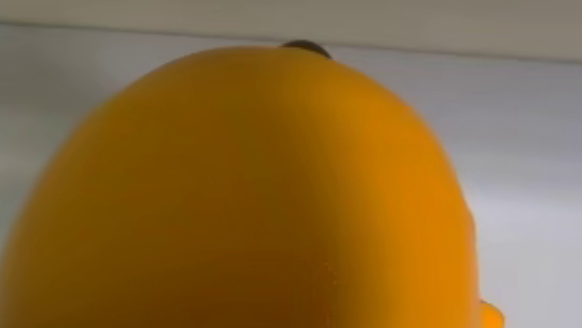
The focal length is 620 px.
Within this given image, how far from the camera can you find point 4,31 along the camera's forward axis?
24.4 cm

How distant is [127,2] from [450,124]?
0.128 m

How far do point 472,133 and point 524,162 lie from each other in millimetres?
19

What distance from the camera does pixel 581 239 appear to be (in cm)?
20.7

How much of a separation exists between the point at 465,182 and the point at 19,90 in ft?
0.547

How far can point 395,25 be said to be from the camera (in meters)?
0.240

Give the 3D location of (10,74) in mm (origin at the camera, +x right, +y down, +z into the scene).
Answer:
(-111, -35, 232)

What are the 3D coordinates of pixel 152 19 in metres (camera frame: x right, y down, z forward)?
(-0.055, -0.057, 0.243)

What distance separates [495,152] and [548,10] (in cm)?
5.3

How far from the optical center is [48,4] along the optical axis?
9.38 inches

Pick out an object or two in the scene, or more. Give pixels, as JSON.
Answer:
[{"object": "orange rubber duck", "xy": [243, 300]}]

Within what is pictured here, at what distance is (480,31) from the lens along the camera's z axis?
0.792 feet

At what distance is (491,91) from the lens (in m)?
0.238

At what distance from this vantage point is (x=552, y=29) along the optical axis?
0.239 m

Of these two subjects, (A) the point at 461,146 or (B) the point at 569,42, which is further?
(B) the point at 569,42

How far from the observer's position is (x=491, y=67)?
0.244 metres
